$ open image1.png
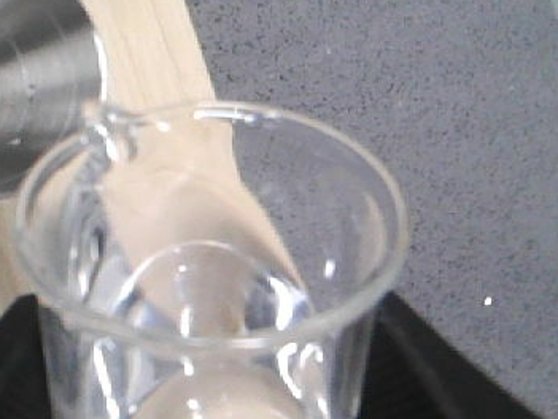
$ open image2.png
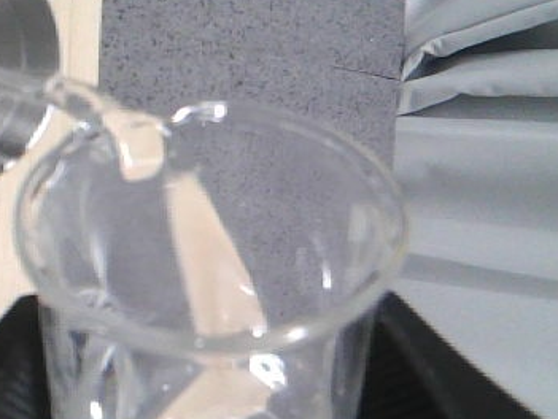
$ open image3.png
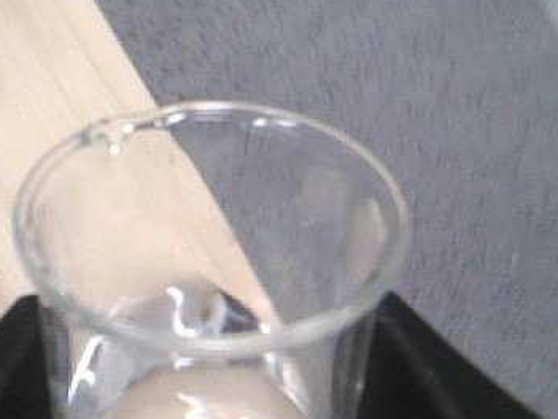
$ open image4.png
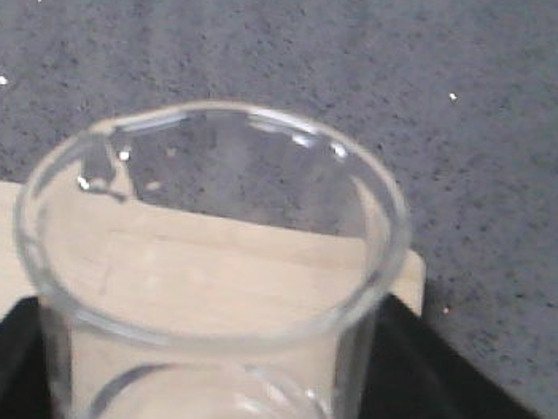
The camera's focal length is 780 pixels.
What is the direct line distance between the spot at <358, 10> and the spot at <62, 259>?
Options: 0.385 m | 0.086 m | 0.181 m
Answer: 0.385 m
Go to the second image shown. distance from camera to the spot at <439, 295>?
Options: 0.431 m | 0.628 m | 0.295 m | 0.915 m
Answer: 0.628 m
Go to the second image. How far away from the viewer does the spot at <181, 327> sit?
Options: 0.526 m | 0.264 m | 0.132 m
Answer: 0.132 m
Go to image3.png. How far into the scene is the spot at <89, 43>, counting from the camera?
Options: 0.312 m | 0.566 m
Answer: 0.312 m
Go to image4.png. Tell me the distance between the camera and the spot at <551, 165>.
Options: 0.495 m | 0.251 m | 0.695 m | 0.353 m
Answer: 0.353 m
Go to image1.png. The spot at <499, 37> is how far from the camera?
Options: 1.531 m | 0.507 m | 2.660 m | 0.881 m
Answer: 0.507 m
